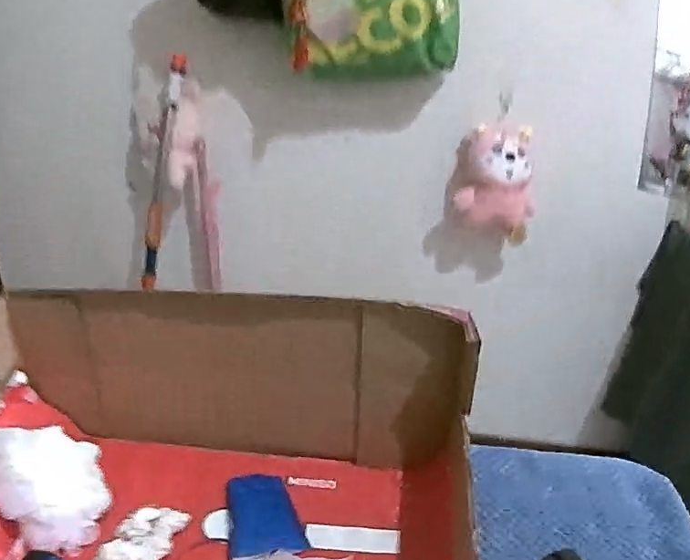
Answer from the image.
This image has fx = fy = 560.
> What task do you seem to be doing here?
You seem to be handling or sorting small soft items in an open cardboard box.
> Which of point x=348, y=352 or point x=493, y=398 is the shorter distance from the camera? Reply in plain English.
That would be point x=348, y=352.
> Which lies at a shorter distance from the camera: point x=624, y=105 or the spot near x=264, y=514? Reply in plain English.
Pretty sure it's the spot near x=264, y=514.
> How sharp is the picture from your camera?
Somewhat blurry and grainy
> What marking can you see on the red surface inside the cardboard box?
There is small white lettering printed on the red surface.
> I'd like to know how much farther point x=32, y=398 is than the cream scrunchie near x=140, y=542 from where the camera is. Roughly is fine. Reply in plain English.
About 114 mm further away.
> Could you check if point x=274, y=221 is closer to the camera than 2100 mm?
yes
